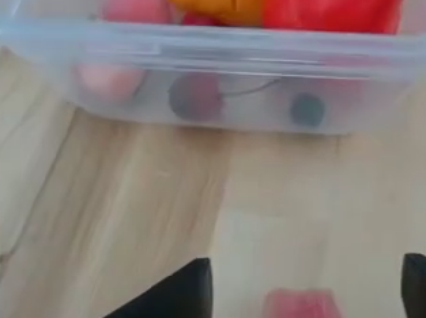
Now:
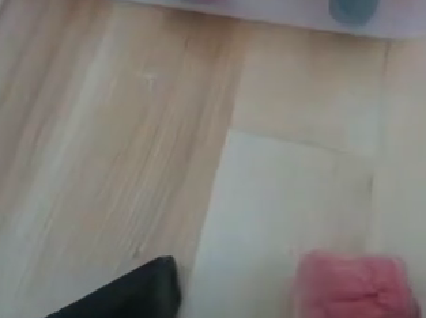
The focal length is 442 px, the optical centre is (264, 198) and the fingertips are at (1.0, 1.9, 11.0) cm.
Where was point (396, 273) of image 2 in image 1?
[327, 300]
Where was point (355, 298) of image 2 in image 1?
out of view
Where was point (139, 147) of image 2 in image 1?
[158, 225]
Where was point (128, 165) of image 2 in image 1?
[151, 237]
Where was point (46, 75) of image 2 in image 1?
[96, 178]
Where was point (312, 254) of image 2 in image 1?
[276, 290]
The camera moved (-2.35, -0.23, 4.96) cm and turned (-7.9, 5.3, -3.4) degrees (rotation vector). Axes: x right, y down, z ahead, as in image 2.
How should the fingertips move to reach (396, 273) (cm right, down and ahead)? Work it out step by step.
Match in image 1: (327, 300)
Lens distortion: small
With the camera's turn undone = (327, 300) rotated by (7.9, -5.3, 3.4) degrees = (281, 239)
Parallax in x = 281 - 396 = -115 px
Pixels from centre = 281 - 264 = 17 px
Depth = (focal length * move right - pixels from centre * move ahead) / parallax = (442 * (-2.35) - 17 * 4.96) / (-115) = (-1038.7 - 84.32) / (-115) = -1123.02 / (-115) = 9.8 cm
Right of the camera = (x - centre x) * depth / focal length = (396 - 264) * 9.8 / 442 = 2.9 cm
Down from the camera = (y - centre y) * depth / focal length = (273 - 198) * 9.8 / 442 = 1.7 cm
From the fingertips = (right, down, depth) - fingertips = (2.9, 1.7, 9.8) - (1.0, 1.9, 11.0) = (1.9, -0.2, -1.2) cm
Between the fingers? yes
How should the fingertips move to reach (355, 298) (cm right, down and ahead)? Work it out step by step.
Match in image 1: out of view, so can't triangulate
Estimated depth ~ 9.7 cm
Right of the camera = (x - centre x) * depth / focal length = (355 - 264) * 9.7 / 442 = 2.0 cm
Down from the camera = (y - centre y) * depth / focal length = (298 - 198) * 9.7 / 442 = 2.2 cm
From the fingertips = (right, down, depth) - fingertips = (2.0, 2.2, 9.7) - (1.0, 1.9, 11.0) = (1.0, 0.3, -1.3) cm
Between the fingers? yes
